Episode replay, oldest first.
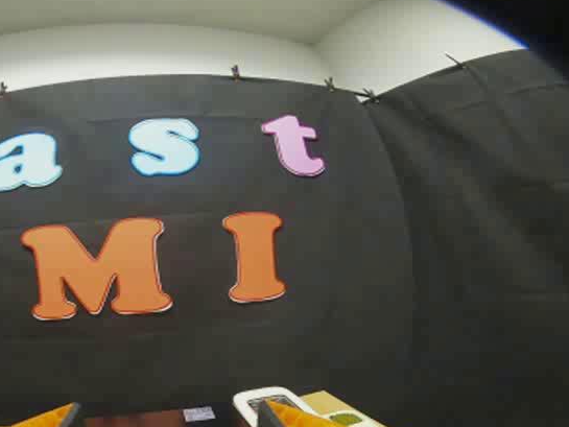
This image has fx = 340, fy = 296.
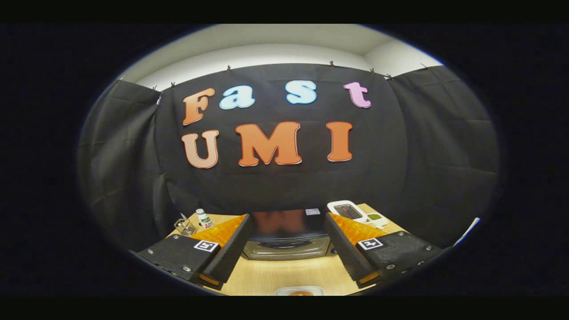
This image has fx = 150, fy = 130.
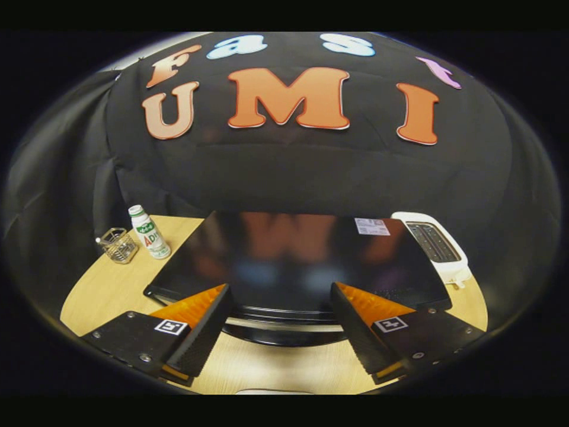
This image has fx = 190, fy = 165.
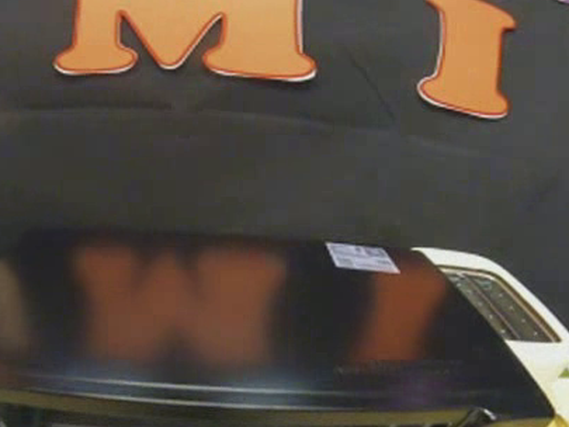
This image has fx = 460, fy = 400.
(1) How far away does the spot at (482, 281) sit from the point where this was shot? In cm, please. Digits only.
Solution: 51.2
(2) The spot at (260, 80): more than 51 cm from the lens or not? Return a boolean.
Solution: True
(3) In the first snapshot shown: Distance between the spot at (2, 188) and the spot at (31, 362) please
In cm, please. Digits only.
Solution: 54.4
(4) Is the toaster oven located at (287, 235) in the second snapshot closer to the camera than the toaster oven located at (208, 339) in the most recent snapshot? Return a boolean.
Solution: False
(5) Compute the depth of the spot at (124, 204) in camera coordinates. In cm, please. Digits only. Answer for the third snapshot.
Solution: 80.2
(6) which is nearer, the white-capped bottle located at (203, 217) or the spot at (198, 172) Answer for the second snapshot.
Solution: white-capped bottle located at (203, 217)
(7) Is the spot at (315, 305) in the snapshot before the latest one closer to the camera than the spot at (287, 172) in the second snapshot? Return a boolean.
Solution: True
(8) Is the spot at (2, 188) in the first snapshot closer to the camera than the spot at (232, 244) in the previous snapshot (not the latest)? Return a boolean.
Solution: False
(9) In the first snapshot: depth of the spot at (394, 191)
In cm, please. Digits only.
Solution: 117.9
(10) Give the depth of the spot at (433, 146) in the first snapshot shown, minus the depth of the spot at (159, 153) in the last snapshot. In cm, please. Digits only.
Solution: 41.9
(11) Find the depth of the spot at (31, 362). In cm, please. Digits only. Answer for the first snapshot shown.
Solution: 59.7
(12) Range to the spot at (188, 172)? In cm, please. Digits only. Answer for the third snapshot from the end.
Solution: 83.1
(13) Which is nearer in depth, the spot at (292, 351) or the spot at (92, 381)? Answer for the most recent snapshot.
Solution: spot at (92, 381)
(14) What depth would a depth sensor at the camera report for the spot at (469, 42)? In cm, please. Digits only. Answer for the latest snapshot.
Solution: 64.5
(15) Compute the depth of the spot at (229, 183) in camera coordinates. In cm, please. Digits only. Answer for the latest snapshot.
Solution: 70.0
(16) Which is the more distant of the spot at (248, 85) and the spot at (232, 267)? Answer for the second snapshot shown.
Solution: spot at (248, 85)
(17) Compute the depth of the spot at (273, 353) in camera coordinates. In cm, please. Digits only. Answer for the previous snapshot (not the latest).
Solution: 24.9
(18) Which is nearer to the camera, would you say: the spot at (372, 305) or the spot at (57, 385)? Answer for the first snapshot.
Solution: spot at (57, 385)
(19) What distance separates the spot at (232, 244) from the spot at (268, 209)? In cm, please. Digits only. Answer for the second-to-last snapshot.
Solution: 45.7
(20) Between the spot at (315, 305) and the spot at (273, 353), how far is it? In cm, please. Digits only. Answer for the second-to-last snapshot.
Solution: 19.7
